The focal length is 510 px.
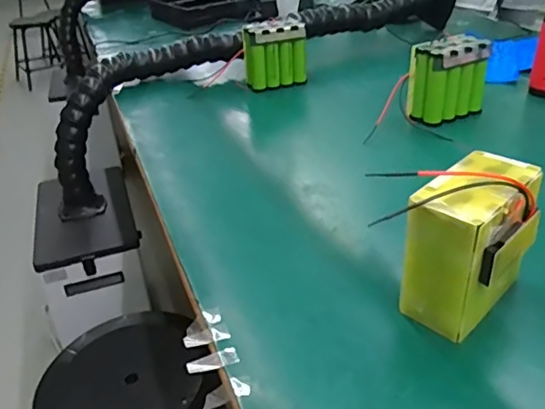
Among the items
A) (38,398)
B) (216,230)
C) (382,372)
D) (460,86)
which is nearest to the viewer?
(382,372)

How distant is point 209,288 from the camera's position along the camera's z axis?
616 mm

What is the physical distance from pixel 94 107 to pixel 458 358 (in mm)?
1028

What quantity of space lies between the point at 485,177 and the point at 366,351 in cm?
20.9

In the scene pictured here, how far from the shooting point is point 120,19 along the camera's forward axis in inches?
76.77

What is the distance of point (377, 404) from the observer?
0.47 m

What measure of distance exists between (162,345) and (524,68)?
981mm

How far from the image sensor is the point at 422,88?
38.39 inches

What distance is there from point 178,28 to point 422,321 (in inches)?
68.85

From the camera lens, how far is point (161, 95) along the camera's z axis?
4.115 feet

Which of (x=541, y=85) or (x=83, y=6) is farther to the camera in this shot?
(x=83, y=6)

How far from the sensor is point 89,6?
217.0 cm

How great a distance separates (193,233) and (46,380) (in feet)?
1.40

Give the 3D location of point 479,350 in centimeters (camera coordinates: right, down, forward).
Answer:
(20.7, 14.6, 52.2)

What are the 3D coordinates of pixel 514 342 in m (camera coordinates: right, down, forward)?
(0.247, 0.140, 0.533)

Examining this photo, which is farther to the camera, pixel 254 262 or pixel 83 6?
pixel 83 6

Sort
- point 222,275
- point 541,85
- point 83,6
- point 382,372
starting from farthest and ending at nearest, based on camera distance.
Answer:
1. point 83,6
2. point 541,85
3. point 222,275
4. point 382,372

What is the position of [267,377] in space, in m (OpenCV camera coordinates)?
(-0.005, 0.170, 0.511)

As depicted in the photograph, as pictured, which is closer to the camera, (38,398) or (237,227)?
(237,227)

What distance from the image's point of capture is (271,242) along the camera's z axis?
2.234 feet

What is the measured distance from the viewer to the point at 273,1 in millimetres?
1604

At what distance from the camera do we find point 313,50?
171.1cm

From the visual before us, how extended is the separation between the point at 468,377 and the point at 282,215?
0.33 metres
